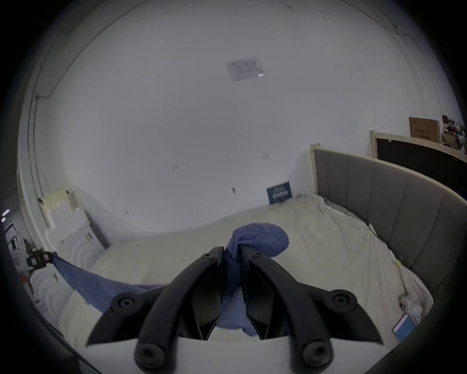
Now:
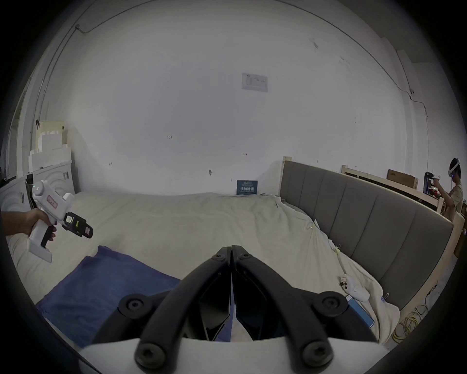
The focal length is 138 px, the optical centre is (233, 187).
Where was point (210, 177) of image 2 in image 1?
[235, 196]
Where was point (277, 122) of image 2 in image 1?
[289, 106]
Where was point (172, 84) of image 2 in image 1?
[153, 108]
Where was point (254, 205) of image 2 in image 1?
[296, 219]
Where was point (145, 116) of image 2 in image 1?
[140, 154]
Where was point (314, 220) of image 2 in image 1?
[369, 225]
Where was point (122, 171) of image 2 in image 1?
[141, 216]
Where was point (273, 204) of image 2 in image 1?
[317, 210]
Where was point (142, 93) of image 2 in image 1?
[127, 131]
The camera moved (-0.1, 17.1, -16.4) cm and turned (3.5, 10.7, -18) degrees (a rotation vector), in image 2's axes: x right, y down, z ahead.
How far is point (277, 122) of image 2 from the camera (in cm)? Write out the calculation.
Match in image 1: (289, 106)
Lens distortion: too large to triangulate
Estimated depth ~ 106.6 cm
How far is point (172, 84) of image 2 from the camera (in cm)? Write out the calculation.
Match in image 1: (153, 108)
Lens distortion: too large to triangulate
Estimated depth ~ 86.0 cm
